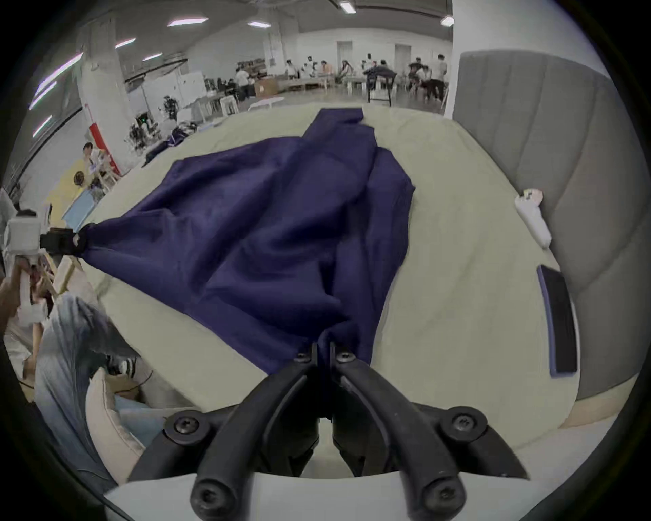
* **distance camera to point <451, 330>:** 15.4 cm
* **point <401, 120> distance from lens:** 52.9 cm
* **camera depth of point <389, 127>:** 47.0 cm
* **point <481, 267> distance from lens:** 18.6 cm
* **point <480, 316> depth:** 15.5 cm
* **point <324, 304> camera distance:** 14.7 cm
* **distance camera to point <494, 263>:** 18.7 cm
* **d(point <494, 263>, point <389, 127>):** 49.3 cm
